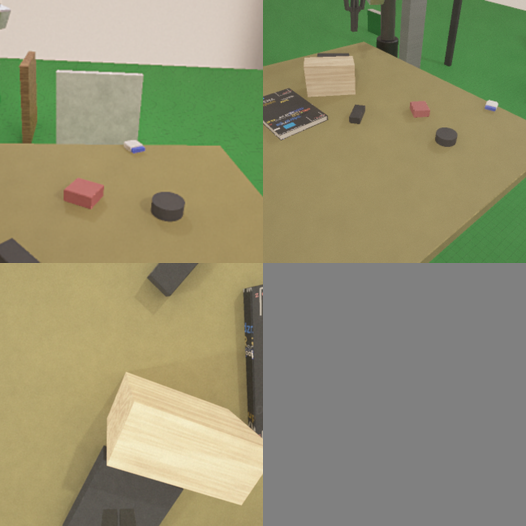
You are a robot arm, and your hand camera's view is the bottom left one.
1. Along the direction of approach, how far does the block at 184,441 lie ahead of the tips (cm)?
About 8.4 centimeters along the axis.
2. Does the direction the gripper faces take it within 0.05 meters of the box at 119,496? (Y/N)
N
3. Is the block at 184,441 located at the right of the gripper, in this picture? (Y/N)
Y
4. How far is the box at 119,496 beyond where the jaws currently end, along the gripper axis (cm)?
Around 14.7 centimeters forward.
